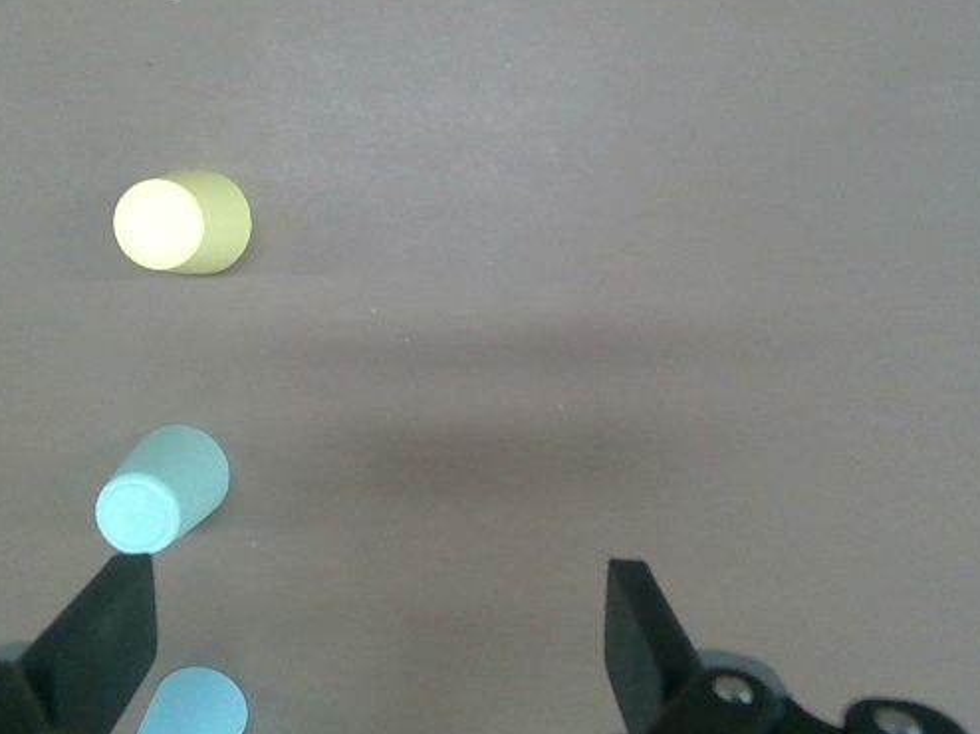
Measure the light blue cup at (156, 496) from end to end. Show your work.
Actual span ~ 9.8 cm
Edge pixels: (110, 543), (212, 440)
Span in pixels = sqrt((212 - 110)**2 + (543 - 440)**2) = 145 px
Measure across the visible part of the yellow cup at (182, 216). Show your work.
Actual span ~ 6.3 cm
Edge pixels: (182, 173), (182, 272)
Span in pixels = 272 - 173 = 99 px
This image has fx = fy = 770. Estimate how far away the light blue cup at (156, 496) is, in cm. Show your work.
Distance from the camera = focal length * actual span / span in pixels = 770 * 9.8 / 145 = 52.0 cm
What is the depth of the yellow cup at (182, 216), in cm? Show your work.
Distance from the camera = focal length * actual span / span in pixels = 770 * 6.3 / 99 = 49.0 cm
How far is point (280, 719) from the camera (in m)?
0.604
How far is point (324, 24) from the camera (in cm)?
54.1
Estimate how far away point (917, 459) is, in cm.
57.0
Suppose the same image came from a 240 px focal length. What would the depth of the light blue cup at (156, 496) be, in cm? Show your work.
Distance from the camera = focal length * actual span / span in pixels = 240 * 9.8 / 145 = 16.2 cm
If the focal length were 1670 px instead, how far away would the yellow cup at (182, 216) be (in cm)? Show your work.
Distance from the camera = focal length * actual span / span in pixels = 1670 * 6.3 / 99 = 106.3 cm
